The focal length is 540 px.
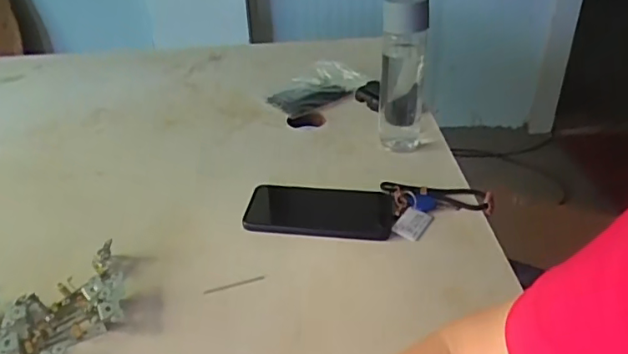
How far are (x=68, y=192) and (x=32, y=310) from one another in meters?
0.237

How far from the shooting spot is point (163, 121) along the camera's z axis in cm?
82.1

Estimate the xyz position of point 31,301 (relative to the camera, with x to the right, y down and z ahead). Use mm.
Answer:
(-267, 118, 510)

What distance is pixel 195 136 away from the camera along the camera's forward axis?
813 millimetres

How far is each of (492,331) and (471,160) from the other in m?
2.036

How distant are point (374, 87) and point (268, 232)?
35.2 cm

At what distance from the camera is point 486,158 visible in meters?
2.274

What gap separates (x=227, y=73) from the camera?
0.969m

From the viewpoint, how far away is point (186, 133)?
0.814m

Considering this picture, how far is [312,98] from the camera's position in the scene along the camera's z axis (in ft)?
2.845

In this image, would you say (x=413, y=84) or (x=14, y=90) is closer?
(x=413, y=84)

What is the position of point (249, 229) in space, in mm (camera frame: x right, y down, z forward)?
(-73, 59, 614)

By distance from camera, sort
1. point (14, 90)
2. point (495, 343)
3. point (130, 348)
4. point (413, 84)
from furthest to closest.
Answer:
point (14, 90)
point (413, 84)
point (130, 348)
point (495, 343)

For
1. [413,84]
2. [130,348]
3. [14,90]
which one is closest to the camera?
[130,348]

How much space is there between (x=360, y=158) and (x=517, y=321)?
0.431 metres

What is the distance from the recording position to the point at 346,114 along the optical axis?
85.2cm

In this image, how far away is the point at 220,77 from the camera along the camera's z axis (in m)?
0.989

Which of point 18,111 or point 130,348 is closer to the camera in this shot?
point 130,348

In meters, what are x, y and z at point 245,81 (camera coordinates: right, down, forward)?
(-0.121, -0.168, 0.952)

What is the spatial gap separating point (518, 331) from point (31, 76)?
91.3cm

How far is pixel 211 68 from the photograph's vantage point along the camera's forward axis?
980 millimetres

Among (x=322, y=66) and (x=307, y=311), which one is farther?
(x=322, y=66)

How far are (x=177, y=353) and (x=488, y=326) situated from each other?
26.8 cm
